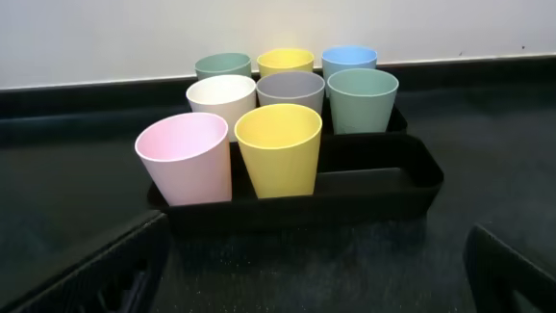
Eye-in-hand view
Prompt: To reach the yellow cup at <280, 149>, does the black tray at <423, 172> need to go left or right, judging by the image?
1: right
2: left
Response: 2

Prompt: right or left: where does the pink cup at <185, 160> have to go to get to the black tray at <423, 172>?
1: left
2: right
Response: 2

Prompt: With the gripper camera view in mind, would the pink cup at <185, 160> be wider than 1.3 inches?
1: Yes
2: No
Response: 1

